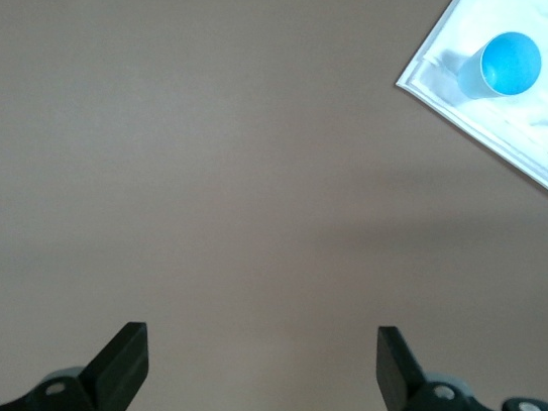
<question>depth from camera for point (x=46, y=340)
[m]</question>
<answer>0.599</answer>
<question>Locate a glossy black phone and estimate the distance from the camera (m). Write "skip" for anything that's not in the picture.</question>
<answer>skip</answer>
